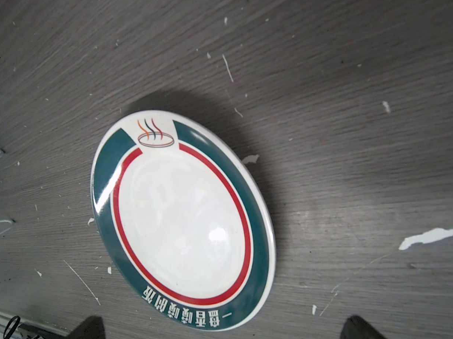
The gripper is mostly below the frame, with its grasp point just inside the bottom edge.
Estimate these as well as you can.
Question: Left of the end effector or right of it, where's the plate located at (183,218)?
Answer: left

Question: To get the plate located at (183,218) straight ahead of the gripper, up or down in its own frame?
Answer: down

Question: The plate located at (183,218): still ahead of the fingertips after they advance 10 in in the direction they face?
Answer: nope

